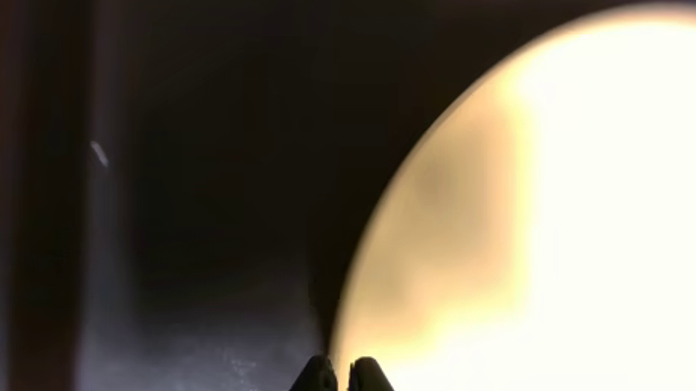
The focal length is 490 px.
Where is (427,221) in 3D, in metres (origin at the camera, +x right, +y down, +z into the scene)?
(0.020, 0.007, 0.125)

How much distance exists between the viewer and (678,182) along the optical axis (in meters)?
0.153

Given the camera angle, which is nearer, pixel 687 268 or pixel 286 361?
pixel 286 361

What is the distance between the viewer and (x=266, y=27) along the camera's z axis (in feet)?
0.377

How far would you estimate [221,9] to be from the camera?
11.2cm

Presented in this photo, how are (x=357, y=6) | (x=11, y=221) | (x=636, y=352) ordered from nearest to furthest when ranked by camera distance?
1. (x=11, y=221)
2. (x=357, y=6)
3. (x=636, y=352)

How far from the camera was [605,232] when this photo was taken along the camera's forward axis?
14.5 centimetres

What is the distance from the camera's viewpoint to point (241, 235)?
0.377 feet

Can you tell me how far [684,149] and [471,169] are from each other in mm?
77

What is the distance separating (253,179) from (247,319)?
0.034m

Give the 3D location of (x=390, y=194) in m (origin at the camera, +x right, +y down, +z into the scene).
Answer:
(0.010, 0.000, 0.122)

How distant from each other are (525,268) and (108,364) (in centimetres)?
10.8

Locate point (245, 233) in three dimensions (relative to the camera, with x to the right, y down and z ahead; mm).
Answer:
(-24, 9, 115)

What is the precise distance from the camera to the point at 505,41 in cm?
13.0

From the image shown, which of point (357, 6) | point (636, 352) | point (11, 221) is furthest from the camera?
point (636, 352)

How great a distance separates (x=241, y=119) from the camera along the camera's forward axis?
0.114 m

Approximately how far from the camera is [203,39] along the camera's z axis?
0.111 m

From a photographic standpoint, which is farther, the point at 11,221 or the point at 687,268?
the point at 687,268

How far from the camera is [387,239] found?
122 millimetres

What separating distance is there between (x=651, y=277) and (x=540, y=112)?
6.6 centimetres

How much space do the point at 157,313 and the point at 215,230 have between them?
2.3 cm

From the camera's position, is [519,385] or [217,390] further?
[519,385]
